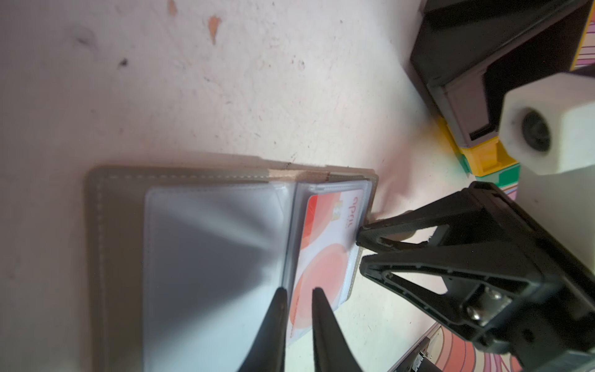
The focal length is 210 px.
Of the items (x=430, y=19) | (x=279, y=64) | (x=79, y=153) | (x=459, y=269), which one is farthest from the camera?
(x=430, y=19)

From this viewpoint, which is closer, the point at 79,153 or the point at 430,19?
the point at 79,153

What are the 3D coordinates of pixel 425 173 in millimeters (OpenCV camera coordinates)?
(141, -10, 233)

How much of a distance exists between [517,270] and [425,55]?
0.429 feet

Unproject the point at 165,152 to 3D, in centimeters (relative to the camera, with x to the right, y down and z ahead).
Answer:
(-4.5, -0.9, 6.9)

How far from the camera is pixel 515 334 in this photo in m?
0.117

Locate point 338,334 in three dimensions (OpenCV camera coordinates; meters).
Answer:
(0.013, 0.046, 0.068)

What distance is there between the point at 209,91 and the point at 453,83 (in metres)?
0.138

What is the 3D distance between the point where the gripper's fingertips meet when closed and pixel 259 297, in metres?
0.024

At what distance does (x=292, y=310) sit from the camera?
0.120m

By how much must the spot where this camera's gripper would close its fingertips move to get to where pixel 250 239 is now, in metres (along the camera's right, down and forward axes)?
(-0.021, -0.027, 0.001)

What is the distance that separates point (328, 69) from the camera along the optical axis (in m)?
0.103

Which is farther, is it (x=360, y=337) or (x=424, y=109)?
(x=360, y=337)

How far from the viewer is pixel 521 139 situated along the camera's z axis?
0.337 ft

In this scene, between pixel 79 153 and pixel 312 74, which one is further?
pixel 312 74

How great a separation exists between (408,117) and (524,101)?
81 millimetres

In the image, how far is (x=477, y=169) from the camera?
265 millimetres

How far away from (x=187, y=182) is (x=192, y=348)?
69 millimetres

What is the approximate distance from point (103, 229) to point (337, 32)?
4.70 inches

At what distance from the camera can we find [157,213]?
0.070 meters

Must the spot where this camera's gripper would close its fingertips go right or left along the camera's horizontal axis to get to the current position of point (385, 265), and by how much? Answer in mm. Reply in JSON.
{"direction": "right", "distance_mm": 56}

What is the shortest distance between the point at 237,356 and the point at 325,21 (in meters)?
0.158

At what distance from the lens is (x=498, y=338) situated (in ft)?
0.394

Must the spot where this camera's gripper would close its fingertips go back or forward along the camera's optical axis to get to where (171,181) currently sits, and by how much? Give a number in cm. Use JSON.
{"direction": "back", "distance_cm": 2.3}

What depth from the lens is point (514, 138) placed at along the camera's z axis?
0.104 metres

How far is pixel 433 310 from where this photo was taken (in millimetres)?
135

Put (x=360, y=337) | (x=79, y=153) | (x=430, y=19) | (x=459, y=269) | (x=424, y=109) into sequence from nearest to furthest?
(x=79, y=153) → (x=459, y=269) → (x=430, y=19) → (x=424, y=109) → (x=360, y=337)
